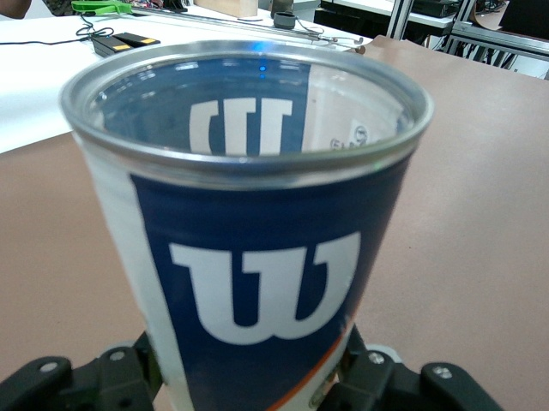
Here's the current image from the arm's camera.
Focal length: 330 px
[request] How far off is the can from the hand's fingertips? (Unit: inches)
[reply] 5.1 inches
